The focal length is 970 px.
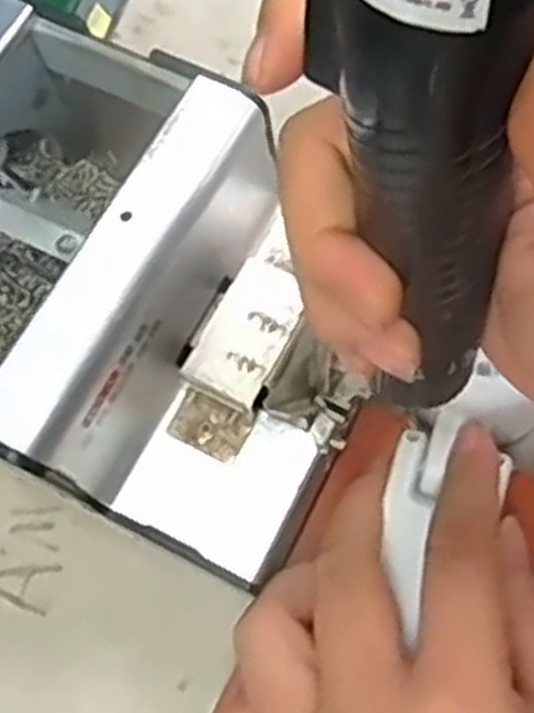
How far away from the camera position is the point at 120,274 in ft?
0.913

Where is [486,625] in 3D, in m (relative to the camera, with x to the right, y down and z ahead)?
(0.062, 0.074, 0.283)

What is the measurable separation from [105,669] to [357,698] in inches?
5.58

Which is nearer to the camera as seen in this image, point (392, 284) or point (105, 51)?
point (392, 284)

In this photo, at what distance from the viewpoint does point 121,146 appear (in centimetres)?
37.3

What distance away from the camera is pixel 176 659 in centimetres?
39.0

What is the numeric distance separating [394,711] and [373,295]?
4.85 inches

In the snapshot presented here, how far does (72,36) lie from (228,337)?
10.9cm

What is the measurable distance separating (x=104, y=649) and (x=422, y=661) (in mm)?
154

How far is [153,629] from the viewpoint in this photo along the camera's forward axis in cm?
39.4

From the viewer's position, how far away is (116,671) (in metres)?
0.392

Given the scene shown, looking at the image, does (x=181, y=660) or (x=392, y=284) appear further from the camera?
(x=181, y=660)

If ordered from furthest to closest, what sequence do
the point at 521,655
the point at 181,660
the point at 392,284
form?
1. the point at 181,660
2. the point at 521,655
3. the point at 392,284

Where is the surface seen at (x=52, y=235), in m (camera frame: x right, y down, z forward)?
(-0.064, -0.037, 0.301)

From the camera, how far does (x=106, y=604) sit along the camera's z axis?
398mm

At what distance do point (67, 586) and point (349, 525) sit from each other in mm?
132

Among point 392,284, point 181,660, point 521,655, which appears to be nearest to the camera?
point 392,284

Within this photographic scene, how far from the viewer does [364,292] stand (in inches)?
8.40

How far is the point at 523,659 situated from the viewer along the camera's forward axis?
11.80 inches

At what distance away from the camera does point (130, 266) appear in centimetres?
27.9

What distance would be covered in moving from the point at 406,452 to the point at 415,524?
1.00 inches

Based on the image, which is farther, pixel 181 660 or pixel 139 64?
pixel 181 660

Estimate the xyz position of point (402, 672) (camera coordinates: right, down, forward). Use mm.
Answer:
(38, 84, 280)
